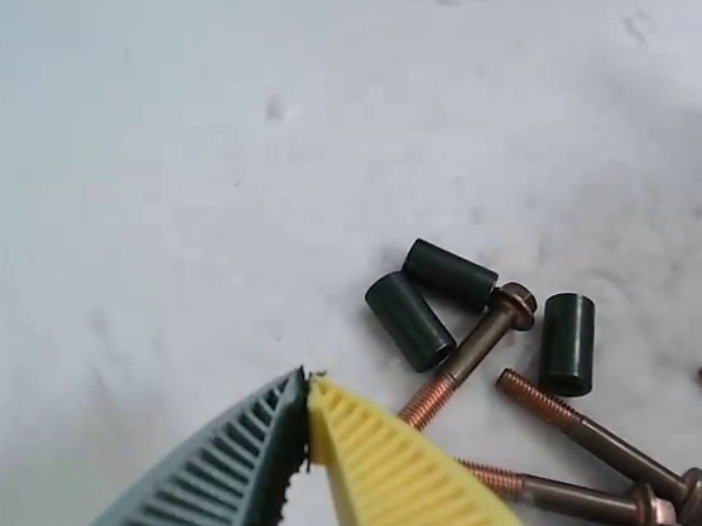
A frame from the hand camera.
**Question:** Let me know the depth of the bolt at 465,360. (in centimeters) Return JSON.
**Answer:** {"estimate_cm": 20.5}

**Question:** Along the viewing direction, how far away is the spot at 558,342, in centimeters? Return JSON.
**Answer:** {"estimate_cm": 20.5}

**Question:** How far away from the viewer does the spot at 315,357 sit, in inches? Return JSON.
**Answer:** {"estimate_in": 8.6}

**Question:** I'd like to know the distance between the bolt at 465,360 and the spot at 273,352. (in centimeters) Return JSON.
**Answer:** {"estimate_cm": 7.2}

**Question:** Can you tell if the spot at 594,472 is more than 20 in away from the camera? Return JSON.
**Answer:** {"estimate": false}

